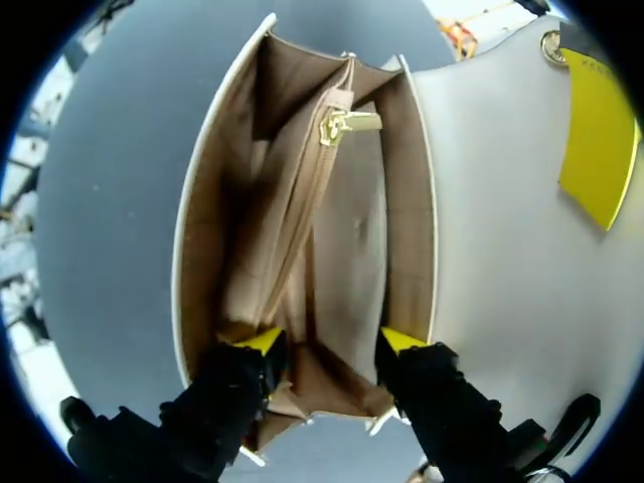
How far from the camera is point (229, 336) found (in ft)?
0.262

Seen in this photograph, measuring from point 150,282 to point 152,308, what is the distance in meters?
0.023

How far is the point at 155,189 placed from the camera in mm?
121

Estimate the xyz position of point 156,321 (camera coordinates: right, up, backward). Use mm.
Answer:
(-147, -60, -127)

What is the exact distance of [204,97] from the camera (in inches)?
4.96

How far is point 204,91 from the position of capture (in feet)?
0.409

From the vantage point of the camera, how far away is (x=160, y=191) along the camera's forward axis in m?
0.123

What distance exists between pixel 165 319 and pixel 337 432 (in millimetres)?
259

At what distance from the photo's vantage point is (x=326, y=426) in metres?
0.207

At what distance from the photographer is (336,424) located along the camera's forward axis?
0.700ft

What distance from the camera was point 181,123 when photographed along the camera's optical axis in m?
0.122

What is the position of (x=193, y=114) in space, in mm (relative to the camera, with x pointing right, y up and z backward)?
(-116, 114, -125)

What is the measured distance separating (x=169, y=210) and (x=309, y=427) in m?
0.277

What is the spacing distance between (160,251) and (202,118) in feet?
0.374

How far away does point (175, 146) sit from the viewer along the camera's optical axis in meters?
0.124

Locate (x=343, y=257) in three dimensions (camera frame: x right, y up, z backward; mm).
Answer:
(7, -4, -126)
